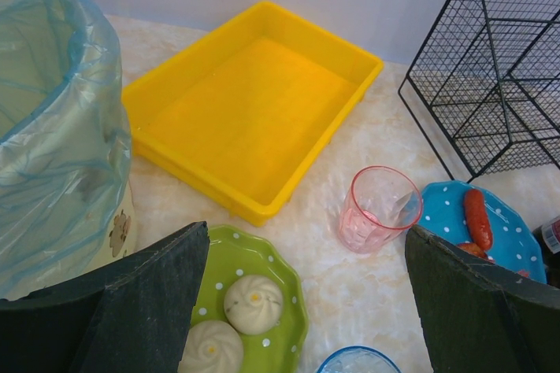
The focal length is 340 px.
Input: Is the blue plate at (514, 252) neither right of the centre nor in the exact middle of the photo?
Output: No
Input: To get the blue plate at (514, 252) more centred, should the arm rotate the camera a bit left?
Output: No
